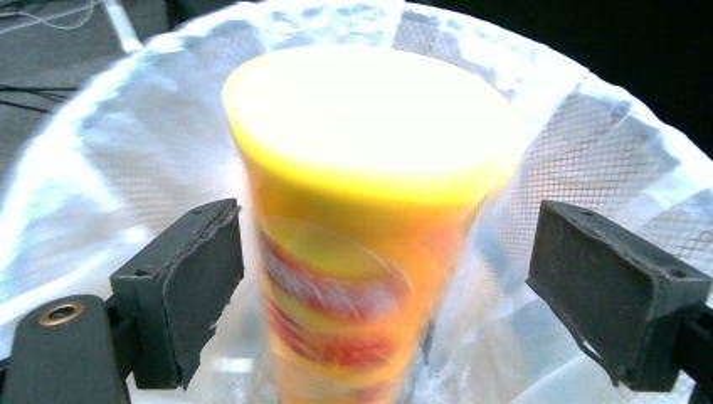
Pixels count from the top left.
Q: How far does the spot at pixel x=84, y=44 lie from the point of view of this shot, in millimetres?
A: 1493 millimetres, roughly.
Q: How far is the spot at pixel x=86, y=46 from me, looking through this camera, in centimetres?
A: Estimated at 149.0 centimetres.
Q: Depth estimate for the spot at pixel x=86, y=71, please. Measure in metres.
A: The camera is 1.411 metres from the spot at pixel x=86, y=71.
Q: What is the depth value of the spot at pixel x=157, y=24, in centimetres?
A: It's roughly 163.8 centimetres from the lens.
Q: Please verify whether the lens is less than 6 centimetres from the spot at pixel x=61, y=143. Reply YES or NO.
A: NO
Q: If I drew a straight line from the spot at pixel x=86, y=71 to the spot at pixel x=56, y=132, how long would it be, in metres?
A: Close to 1.686 metres.
